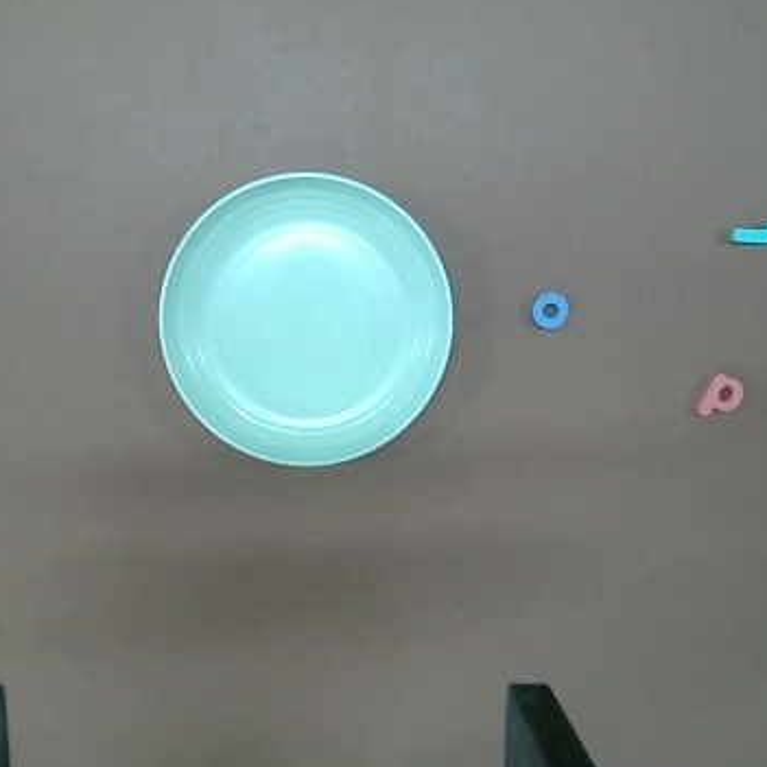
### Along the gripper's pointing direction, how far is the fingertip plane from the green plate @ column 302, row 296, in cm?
Approx. 42.7cm.

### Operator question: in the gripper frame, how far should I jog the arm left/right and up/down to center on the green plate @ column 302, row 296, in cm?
Right: 0.3cm; up: 8.5cm.

